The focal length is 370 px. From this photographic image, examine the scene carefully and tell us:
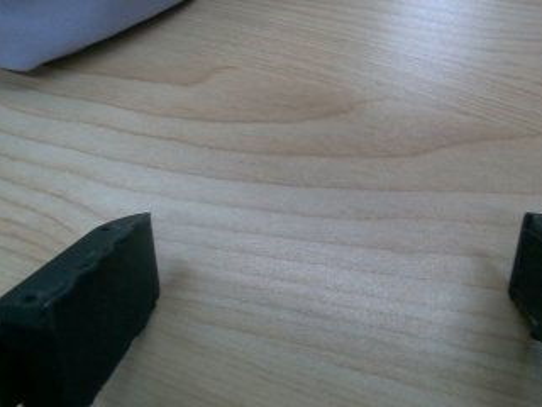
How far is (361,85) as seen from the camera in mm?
127

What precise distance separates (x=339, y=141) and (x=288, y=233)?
0.035 metres

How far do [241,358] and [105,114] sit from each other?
9.2 centimetres

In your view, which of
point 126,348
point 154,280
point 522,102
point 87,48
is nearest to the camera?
point 126,348

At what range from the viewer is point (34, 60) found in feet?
0.434

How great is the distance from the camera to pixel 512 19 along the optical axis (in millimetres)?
137

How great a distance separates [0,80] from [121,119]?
0.050 meters

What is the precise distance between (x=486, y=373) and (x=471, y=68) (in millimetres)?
102

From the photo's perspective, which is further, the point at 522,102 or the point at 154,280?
the point at 522,102

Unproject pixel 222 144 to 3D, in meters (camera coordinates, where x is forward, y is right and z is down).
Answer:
(0.119, -0.015, -0.019)

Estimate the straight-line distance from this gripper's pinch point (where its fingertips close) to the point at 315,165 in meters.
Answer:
0.019

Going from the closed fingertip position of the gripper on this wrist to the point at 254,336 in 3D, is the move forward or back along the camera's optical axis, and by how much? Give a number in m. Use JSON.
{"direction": "back", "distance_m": 0.018}

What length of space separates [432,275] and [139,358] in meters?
0.078

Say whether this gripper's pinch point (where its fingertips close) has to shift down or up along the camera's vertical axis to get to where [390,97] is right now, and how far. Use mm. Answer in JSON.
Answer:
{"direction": "up", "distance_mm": 43}

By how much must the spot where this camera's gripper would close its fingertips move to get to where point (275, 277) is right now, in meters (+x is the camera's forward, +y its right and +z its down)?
(-0.012, -0.017, 0.013)

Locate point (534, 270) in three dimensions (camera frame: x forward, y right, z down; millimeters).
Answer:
(72, 55, 14)

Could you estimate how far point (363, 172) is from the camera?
0.111m

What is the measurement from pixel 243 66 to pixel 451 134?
76 millimetres

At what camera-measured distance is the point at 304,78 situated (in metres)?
0.130

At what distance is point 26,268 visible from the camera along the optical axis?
0.348 ft

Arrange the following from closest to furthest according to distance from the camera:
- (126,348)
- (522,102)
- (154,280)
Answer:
1. (126,348)
2. (154,280)
3. (522,102)

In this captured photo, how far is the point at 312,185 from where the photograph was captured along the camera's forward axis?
0.362ft

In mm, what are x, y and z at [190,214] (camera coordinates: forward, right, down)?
(110, -23, 3)

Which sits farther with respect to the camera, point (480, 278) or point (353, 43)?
point (353, 43)

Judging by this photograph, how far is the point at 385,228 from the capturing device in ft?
0.336

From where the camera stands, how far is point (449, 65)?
0.128 meters
